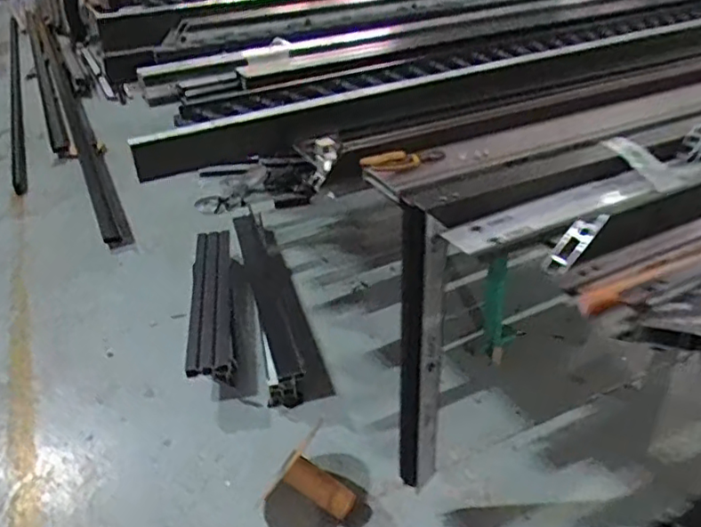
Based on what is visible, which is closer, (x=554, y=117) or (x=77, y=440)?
(x=554, y=117)

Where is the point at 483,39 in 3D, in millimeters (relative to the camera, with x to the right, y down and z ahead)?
(317, -533, 1460)

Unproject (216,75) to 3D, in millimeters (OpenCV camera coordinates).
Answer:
(-326, -458, 1494)

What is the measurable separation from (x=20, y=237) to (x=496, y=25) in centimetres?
205.7

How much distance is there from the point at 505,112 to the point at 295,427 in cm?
108.5

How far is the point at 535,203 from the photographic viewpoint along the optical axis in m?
1.11

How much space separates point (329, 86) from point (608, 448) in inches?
47.07

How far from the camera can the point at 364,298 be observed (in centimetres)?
220.5

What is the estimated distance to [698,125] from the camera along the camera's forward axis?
120.9 cm

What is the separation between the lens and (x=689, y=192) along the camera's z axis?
0.98m

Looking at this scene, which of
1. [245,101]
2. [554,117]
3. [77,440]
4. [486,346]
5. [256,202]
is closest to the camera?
[554,117]

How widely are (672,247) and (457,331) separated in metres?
1.22

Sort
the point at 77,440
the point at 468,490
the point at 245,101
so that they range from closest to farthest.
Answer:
1. the point at 245,101
2. the point at 468,490
3. the point at 77,440

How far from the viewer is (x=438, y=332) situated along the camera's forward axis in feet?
3.87

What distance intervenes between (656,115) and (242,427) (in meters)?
1.35

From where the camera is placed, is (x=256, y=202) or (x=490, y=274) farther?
(x=256, y=202)

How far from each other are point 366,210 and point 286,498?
1376 millimetres

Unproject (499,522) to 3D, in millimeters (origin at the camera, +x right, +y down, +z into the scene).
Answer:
(368, 641, 1515)

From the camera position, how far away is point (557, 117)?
1270mm

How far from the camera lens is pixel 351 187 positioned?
1.17 metres

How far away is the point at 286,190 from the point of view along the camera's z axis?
2.74 metres

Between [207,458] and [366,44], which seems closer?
[366,44]

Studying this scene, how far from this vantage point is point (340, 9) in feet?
5.39
